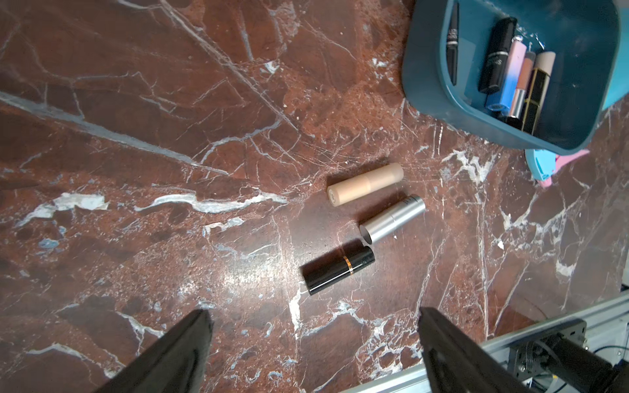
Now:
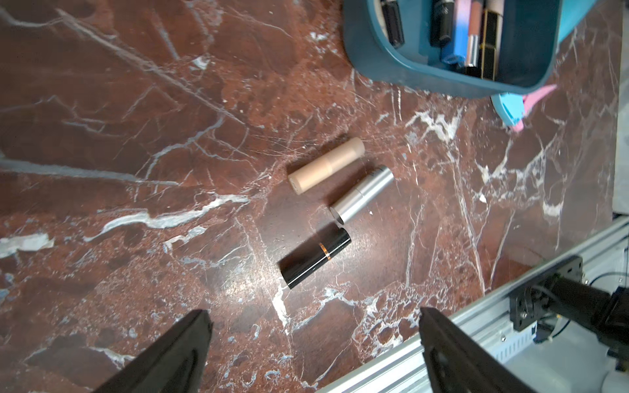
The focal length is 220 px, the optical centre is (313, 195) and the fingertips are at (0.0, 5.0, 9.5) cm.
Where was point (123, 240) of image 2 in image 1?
[168, 216]
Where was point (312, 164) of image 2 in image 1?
[352, 180]
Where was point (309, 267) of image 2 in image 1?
[331, 277]
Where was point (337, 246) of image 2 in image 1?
[361, 263]
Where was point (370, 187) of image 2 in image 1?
[401, 213]
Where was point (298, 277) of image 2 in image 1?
[320, 285]
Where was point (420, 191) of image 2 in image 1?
[444, 226]
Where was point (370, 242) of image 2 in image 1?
[389, 265]
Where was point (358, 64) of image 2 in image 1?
[410, 95]
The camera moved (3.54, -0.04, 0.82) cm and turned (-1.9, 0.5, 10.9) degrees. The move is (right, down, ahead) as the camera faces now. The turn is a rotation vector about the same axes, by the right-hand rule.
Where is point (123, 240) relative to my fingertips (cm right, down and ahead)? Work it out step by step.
In image 1: (168, 216)
Lens distortion: small
With the camera's turn undone = (168, 216) rotated by (1.9, -0.5, -10.9) degrees = (172, 236)
Disparity in x = 172 - 123 = 49 px
Pixels from centre = 172 - 313 = -141 px
Depth = (focal length · move right - pixels from centre · move ahead) / disparity = (220 · 3.54 - (-141) · 0.82) / 49 = (778.8 - (-115.62)) / 49 = 894.42 / 49 = 18.3 cm
Right of the camera ≈ -15.8 cm
Down from the camera ≈ 3.5 cm
Offset = (right, down, depth) - fingertips = (-15.8, 3.5, 18.3) - (0.0, 5.0, 9.5) = (-15.8, -1.5, 8.8) cm
Between the fingers? no
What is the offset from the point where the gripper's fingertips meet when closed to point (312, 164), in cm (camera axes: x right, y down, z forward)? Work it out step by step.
In image 1: (352, 180)
Lens distortion: small
With the camera's turn undone = (352, 180) rotated by (1.9, -0.5, -10.9) degrees = (346, 166)
Disparity in x = 346 - 312 = 34 px
Pixels from centre = 346 - 313 = 33 px
Depth = (focal length · move right - pixels from centre · move ahead) / disparity = (220 · 3.54 - 33 · 0.82) / 34 = (778.8 - 27.06) / 34 = 751.74 / 34 = 22.1 cm
Right of the camera ≈ -0.1 cm
Down from the camera ≈ -2.9 cm
Offset = (right, down, depth) - fingertips = (-0.1, -2.9, 22.1) - (0.0, 5.0, 9.5) = (-0.1, -7.9, 12.6) cm
Between the fingers? no
